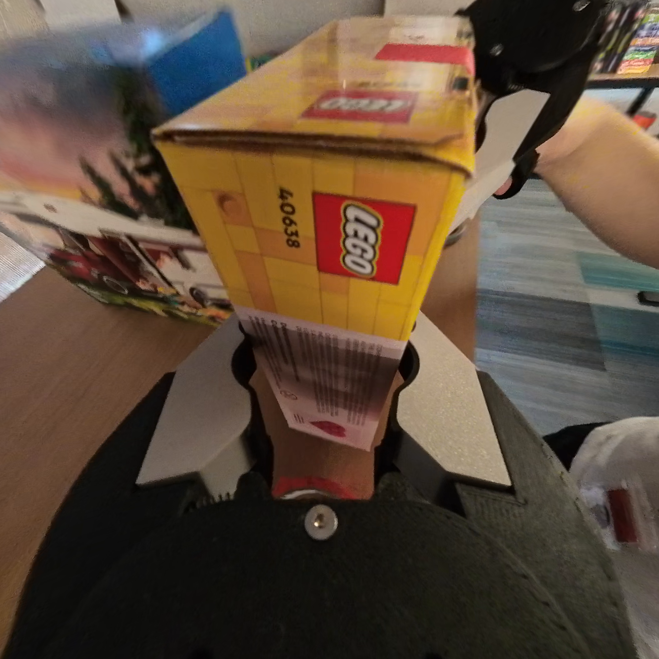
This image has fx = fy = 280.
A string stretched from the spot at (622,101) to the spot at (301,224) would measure 3.486 metres.
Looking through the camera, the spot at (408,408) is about 0.076 metres away.
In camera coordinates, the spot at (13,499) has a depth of 0.234 metres.
